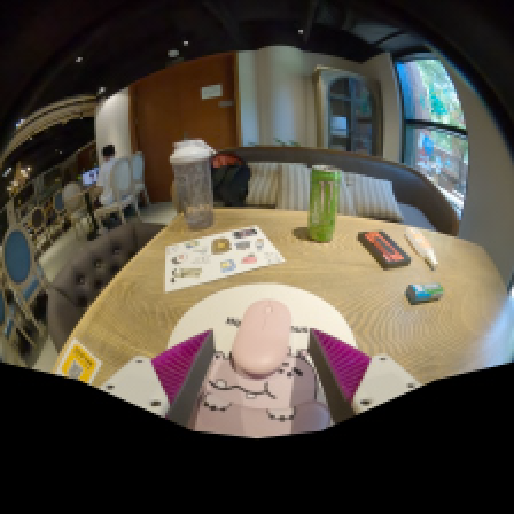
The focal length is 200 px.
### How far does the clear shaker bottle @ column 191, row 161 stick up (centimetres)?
20.3

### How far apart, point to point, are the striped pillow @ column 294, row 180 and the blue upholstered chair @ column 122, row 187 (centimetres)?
220.3

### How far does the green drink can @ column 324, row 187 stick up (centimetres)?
14.9

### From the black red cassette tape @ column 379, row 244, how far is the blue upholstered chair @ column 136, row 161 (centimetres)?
319.2

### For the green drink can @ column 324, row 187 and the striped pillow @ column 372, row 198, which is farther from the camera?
striped pillow

